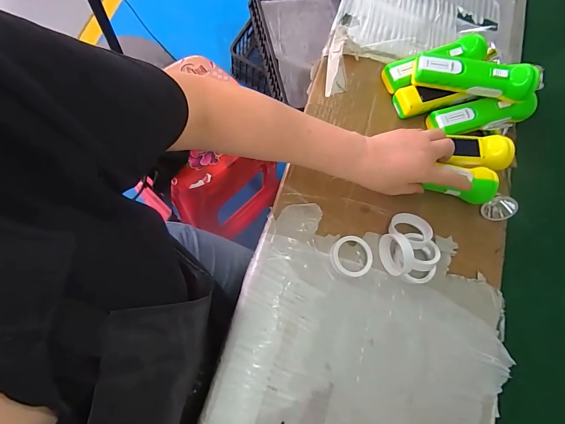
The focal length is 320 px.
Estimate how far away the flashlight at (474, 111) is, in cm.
46.6
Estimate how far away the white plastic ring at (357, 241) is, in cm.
41.4
